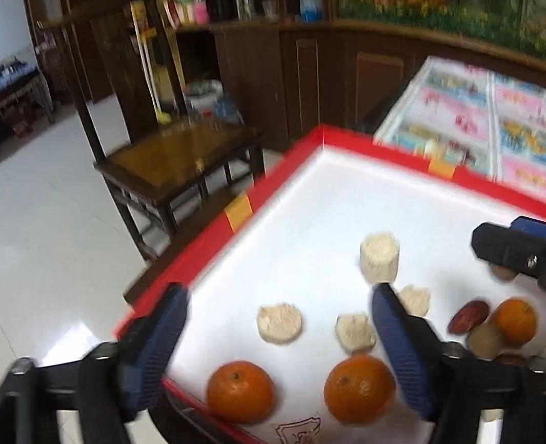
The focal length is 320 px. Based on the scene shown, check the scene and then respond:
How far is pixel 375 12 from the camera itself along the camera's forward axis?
1.172 meters

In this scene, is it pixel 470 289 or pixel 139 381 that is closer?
pixel 139 381

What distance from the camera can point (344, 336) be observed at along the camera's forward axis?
0.166 meters

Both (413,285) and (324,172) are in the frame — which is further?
(324,172)

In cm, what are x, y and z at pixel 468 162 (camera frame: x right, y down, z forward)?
(23.2, -6.8, 31.9)

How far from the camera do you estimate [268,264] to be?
22.4 centimetres

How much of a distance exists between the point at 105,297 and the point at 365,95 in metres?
1.476

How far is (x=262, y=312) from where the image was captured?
179mm

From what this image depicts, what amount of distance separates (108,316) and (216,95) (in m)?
1.264

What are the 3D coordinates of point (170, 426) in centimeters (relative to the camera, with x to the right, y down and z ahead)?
(-6.4, 12.8, 16.0)

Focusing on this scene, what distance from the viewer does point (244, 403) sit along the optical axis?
0.129m

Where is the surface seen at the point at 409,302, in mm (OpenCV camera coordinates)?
(82, 50, 175)

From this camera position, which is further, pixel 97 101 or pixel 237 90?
pixel 97 101

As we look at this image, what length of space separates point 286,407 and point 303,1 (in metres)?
1.579

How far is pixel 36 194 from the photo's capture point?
176.8 cm

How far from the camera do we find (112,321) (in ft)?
3.395

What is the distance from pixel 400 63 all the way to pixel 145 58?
4.797 ft

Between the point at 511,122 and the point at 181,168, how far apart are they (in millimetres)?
796

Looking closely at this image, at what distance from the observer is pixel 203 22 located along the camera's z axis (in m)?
1.465

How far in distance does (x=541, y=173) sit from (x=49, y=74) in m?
4.364

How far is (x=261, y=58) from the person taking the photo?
1.411 m

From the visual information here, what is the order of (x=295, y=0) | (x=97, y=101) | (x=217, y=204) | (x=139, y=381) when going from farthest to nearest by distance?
(x=97, y=101) → (x=295, y=0) → (x=217, y=204) → (x=139, y=381)

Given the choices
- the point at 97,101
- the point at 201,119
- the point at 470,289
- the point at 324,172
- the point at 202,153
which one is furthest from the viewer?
the point at 97,101
